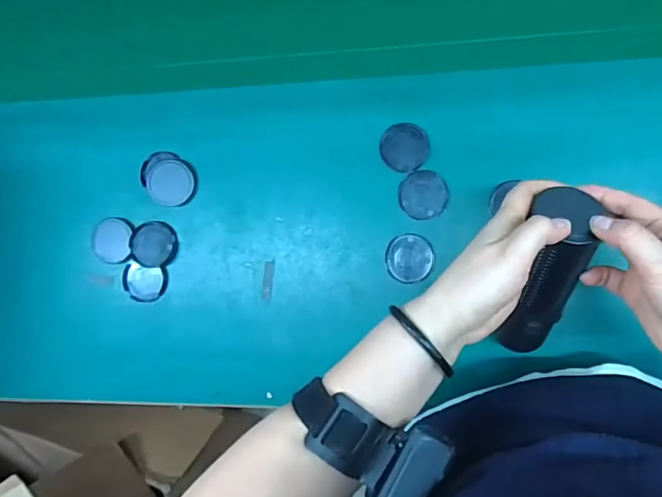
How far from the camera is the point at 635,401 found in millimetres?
317

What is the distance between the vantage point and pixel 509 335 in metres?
0.410

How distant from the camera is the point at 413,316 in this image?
0.309 meters

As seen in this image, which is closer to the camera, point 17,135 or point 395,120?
point 395,120

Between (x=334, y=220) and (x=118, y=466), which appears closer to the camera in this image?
(x=334, y=220)

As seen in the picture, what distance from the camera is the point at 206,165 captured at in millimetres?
569

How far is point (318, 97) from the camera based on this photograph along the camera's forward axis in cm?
53.6

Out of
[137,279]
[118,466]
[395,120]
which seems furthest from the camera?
[118,466]

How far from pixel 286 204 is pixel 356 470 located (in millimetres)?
318

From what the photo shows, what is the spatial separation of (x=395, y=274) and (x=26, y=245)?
0.490 meters

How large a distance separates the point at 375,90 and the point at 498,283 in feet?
0.979

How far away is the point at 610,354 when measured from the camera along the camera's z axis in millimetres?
432

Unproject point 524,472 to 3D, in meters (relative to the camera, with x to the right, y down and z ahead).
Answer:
(0.110, 0.127, 0.262)

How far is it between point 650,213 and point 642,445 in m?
0.148

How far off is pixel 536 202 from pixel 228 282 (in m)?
0.349

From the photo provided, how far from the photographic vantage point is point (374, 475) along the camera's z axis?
28.9 centimetres

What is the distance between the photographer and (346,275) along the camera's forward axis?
515 mm

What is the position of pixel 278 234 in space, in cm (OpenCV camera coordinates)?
(-5.2, -1.5, 53.9)

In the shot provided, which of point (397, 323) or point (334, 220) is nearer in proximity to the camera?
point (397, 323)

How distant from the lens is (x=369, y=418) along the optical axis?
28.9 cm

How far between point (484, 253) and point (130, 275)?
435mm

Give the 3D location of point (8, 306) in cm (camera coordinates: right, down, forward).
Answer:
(-39.7, 7.1, 70.1)

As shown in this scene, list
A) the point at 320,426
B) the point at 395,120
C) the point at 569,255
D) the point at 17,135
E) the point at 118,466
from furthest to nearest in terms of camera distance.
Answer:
the point at 118,466, the point at 17,135, the point at 395,120, the point at 569,255, the point at 320,426
